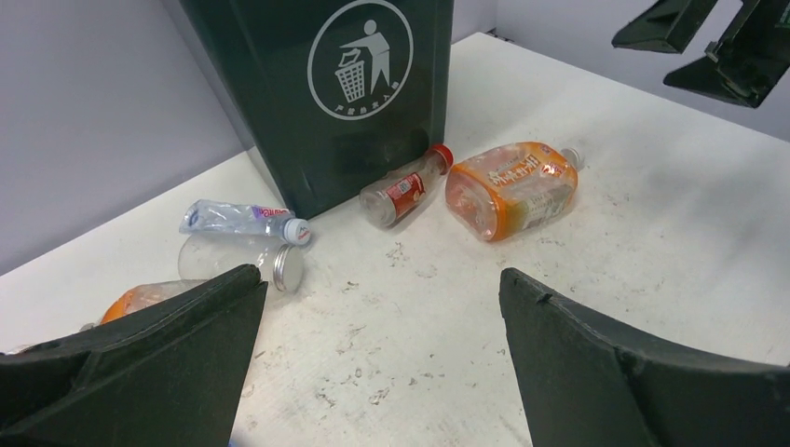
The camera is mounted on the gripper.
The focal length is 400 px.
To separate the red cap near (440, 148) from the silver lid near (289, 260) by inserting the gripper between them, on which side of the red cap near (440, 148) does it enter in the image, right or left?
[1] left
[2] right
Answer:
1
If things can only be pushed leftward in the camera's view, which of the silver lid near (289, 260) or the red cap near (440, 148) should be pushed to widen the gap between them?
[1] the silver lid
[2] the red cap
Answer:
1
